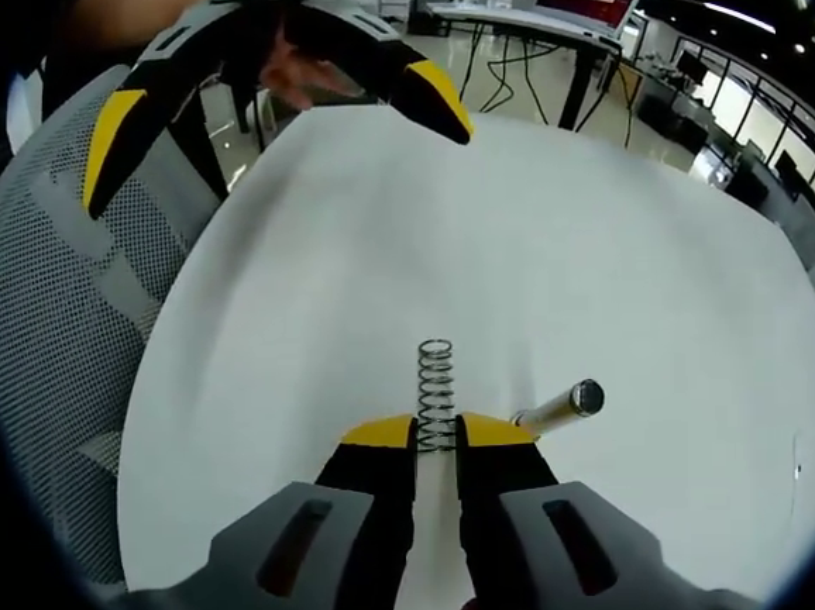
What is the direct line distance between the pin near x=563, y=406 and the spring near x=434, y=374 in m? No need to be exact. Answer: 0.07 metres.
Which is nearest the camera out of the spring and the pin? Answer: The pin.
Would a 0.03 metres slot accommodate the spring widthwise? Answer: Yes.
